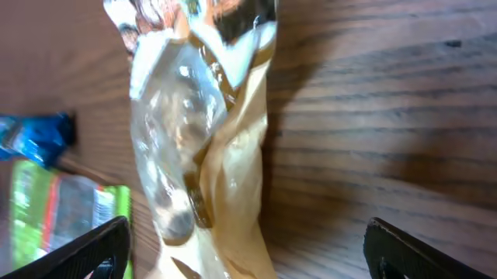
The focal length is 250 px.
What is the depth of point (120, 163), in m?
0.235
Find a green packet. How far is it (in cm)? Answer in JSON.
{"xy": [63, 204], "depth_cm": 25.7}
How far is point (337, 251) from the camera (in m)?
0.136
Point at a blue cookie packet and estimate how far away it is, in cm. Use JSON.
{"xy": [36, 138], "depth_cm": 24.5}
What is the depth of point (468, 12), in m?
0.093
